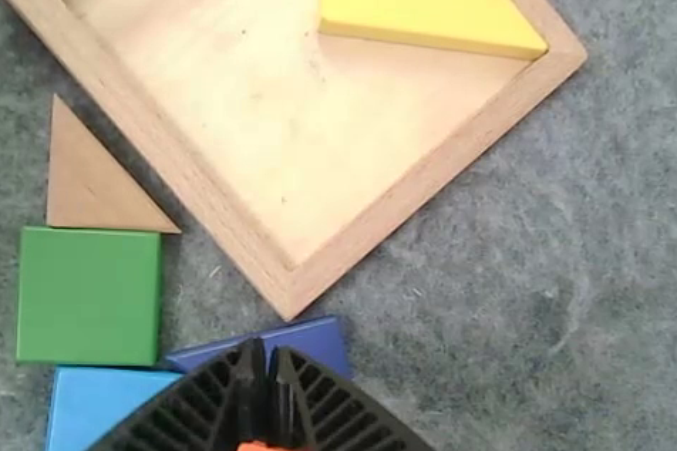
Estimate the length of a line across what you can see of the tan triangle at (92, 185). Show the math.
Physical size: about 2.6 cm
Edge pixels: (49, 225), (118, 162)
Size in pixels = sqrt((118 - 49)^2 + (225 - 162)^2) = 93 px
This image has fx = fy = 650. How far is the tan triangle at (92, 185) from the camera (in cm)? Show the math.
Depth = focal length * physical size / size in pixels = 650 * 2.6 / 93 = 18.2 cm
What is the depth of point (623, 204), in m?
0.211
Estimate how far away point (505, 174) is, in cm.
20.6
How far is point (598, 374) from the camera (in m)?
0.206
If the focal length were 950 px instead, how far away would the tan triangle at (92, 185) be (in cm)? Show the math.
Depth = focal length * physical size / size in pixels = 950 * 2.6 / 93 = 26.6 cm
